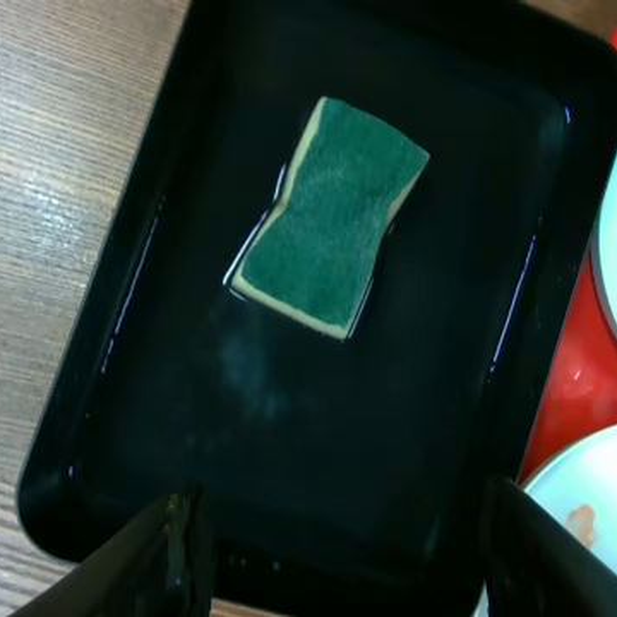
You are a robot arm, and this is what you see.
breadth of the green sponge: 4.7 cm
true length of the green sponge: 8.9 cm
